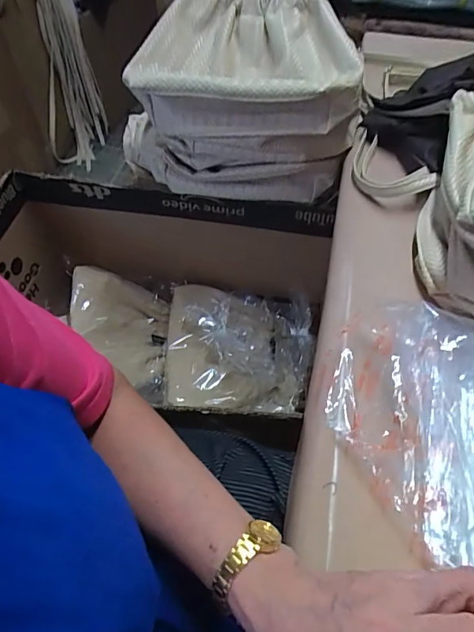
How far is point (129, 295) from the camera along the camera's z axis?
101.5cm

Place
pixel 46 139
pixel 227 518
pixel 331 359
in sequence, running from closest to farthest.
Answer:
pixel 227 518
pixel 331 359
pixel 46 139

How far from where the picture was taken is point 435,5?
104.8 centimetres

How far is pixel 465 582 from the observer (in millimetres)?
224

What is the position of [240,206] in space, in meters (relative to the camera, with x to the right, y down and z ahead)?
(0.007, -0.199, 0.811)

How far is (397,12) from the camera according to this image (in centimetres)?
101.6

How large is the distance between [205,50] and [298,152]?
19.5 centimetres

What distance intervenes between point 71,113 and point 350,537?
201.3 centimetres

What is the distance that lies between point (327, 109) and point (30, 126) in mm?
1433

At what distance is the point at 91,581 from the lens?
224mm

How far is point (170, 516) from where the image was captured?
30.6 cm

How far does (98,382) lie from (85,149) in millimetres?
1938

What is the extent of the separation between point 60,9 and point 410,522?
2.072 metres

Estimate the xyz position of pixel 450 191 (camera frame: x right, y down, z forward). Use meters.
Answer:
(0.226, -0.132, 0.458)

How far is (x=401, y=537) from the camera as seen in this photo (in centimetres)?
34.5

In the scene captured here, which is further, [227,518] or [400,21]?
[400,21]

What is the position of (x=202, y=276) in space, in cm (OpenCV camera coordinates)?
(-7.4, -8.5, 97.1)

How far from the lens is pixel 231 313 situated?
96.8 cm

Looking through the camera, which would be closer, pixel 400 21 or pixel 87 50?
pixel 400 21

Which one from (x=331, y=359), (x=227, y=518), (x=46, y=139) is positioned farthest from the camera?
(x=46, y=139)

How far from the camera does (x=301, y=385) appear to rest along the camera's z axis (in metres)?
0.874

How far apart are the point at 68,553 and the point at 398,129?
25.72 inches

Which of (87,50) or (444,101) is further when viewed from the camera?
(87,50)
